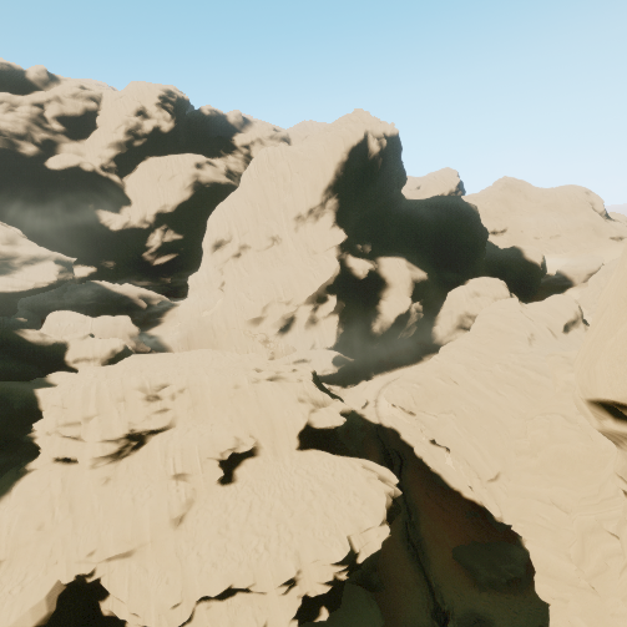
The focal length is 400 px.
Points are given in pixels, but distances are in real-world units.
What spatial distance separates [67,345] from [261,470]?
36306 mm

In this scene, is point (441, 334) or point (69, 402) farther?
point (441, 334)

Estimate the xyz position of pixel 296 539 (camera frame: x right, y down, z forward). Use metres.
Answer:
(-0.88, 11.44, 20.94)

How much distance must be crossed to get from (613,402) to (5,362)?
51.5 meters

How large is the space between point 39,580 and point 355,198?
68.9 m

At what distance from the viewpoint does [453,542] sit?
39301 mm

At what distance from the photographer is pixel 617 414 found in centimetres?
758

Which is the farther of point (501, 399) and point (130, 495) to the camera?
point (501, 399)

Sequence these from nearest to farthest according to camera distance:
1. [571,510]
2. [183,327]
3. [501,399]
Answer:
1. [571,510]
2. [501,399]
3. [183,327]

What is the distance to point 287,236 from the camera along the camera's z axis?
7568 cm

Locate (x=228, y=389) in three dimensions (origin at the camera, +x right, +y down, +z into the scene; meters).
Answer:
(-6.67, 5.93, 31.84)

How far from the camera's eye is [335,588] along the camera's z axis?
20.5 metres

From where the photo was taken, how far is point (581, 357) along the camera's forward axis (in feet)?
26.9

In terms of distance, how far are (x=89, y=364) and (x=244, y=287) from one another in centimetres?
3539

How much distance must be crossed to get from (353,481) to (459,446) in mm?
21605

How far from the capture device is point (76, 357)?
48.3 metres

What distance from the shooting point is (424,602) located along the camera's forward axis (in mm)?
35232

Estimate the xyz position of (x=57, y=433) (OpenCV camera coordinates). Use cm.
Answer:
(-1739, 809, 2770)

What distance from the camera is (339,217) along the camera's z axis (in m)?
73.6

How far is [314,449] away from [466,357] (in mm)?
29018

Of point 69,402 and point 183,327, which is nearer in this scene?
point 69,402

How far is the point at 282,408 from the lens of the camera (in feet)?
97.1

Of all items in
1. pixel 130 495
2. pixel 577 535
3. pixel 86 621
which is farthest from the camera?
pixel 130 495
